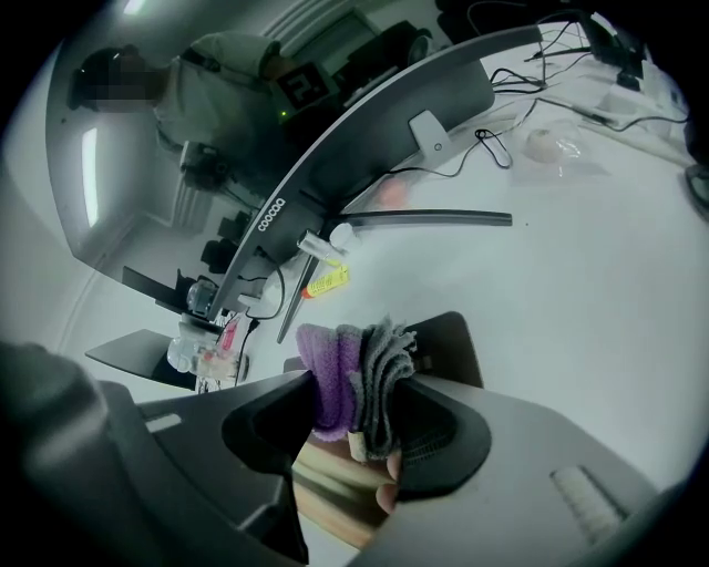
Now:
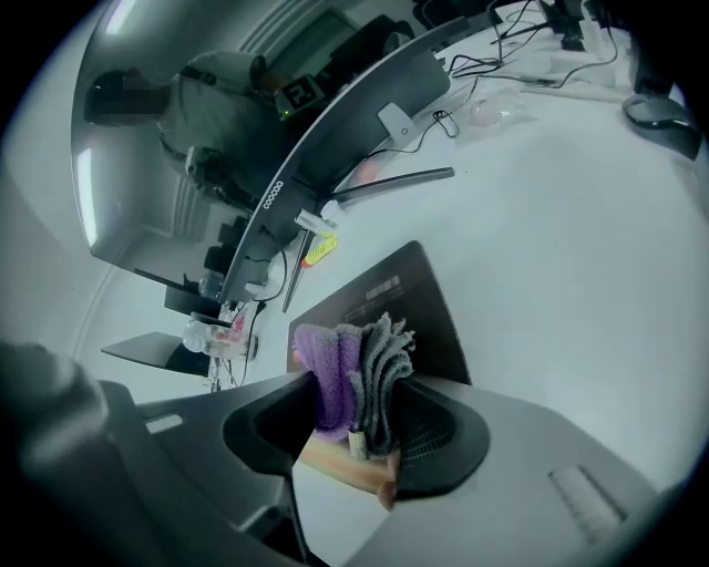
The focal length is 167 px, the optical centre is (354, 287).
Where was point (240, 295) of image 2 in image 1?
[233, 305]
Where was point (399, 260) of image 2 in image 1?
[432, 331]
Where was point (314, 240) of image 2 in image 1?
[318, 266]
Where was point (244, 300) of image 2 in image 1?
[236, 310]
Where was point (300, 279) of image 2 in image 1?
[299, 310]
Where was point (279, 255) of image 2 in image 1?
[277, 275]
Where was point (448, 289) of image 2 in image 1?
[490, 385]
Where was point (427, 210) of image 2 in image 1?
[472, 267]
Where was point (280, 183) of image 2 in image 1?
[281, 201]
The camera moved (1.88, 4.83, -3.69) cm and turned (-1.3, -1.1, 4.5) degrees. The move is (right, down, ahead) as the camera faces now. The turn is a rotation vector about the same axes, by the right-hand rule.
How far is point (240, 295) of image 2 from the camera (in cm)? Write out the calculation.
Same point in image 1: (233, 305)
Lens distortion: too large to triangulate
Depth ≈ 50.5 cm
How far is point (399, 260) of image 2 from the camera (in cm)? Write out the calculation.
Same point in image 1: (432, 331)
Lens distortion: small
With the camera's turn undone = (432, 331) rotated by (1.3, 1.1, -4.5) degrees = (439, 321)
Shift in y = 321 - 260 = 61 px
Pixels from centre = 321 - 287 = 34 px
Depth = (focal length * move down - pixels from centre * move ahead) / shift = (167 * 4.83 - 34 * (-3.69)) / 61 = (806.61 - (-125.46)) / 61 = 932.07 / 61 = 15.3 cm
